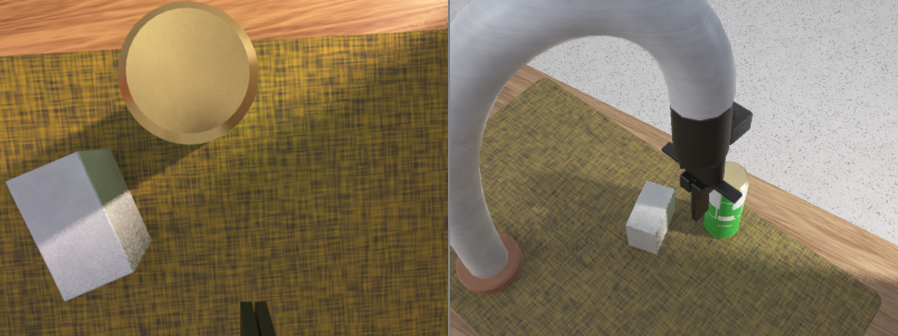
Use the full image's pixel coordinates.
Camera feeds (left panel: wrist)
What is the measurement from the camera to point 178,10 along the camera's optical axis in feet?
0.383

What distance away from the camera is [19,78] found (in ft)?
0.798

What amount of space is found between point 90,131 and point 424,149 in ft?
0.872

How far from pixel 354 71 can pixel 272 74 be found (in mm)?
65

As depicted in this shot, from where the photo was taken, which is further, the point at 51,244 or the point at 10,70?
the point at 10,70

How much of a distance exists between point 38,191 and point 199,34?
13.5cm

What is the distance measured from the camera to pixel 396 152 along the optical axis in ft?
0.864

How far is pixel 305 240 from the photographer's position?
0.265 metres

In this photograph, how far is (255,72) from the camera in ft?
0.403

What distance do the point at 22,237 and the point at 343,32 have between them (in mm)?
296

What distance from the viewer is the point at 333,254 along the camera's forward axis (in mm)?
268

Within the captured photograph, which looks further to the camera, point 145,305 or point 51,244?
point 145,305

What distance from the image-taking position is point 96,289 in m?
0.259

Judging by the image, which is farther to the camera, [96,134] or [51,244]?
[96,134]

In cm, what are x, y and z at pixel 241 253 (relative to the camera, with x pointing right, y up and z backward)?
(1.4, -6.9, -26.3)

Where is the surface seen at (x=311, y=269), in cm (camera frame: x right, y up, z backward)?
(7.2, -8.4, -26.8)

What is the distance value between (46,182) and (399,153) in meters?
0.257

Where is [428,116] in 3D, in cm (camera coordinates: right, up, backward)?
(16.5, 4.1, -26.3)

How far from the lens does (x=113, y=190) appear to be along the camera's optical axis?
21.9 cm

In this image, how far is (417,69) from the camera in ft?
0.850

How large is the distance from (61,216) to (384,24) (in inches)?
10.62
